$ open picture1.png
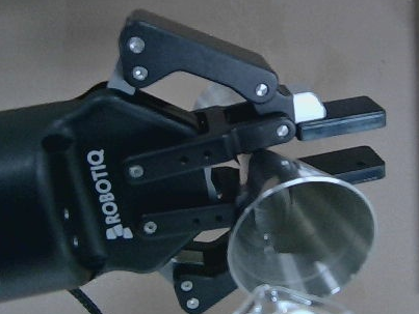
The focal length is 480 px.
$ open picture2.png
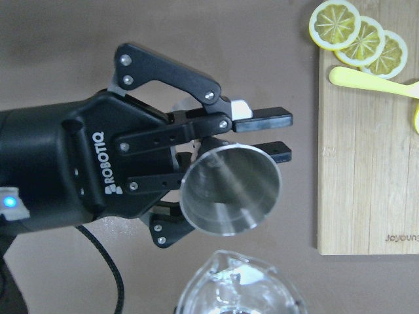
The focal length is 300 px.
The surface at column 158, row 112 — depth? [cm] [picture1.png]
The range from the camera to the surface at column 158, row 112 is 16.1 cm.
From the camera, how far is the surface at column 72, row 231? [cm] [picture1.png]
Looking through the camera, the surface at column 72, row 231 is about 16.4 cm away.
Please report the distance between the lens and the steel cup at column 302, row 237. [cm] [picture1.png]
The distance between the lens and the steel cup at column 302, row 237 is 15.4 cm.
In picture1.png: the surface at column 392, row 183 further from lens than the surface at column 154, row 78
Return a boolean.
true
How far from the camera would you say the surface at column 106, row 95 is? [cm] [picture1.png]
Along the camera's viewing axis, the surface at column 106, row 95 is 15.7 cm out.
